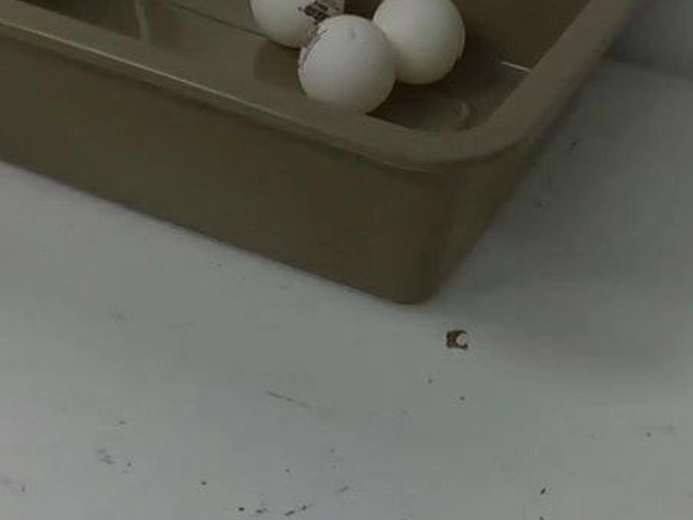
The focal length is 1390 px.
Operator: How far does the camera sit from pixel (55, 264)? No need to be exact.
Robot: Approximately 20in
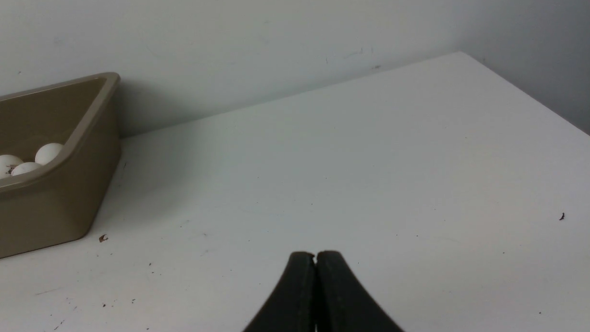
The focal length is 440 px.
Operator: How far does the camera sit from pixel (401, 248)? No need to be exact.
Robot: Approximately 13in
